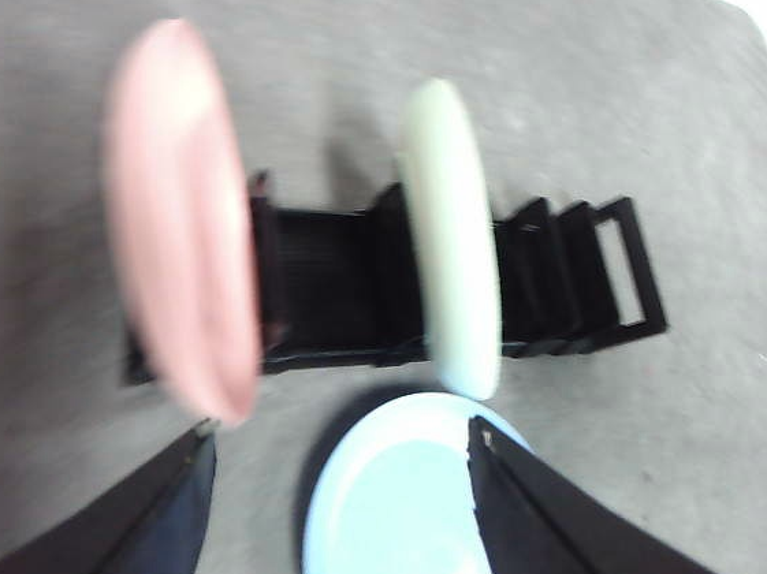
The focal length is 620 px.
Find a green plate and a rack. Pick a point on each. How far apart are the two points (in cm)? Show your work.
Green plate: pixel (454, 227), depth ≈ 31.0 cm
Rack: pixel (320, 282), depth ≈ 44.4 cm
Gap across the image ≈ 7.6 cm
Depth gap = 44.4 - 31.0 = 13.4 cm
Distance = sqrt(gap across the image^2 + depth gap^2) = sqrt(7.6^2 + 13.4^2) = 15.4 cm
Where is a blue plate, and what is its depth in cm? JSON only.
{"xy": [401, 509], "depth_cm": 41.8}
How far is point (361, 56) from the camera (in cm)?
54.5
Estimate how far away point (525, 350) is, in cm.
49.7
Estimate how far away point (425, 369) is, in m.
0.470
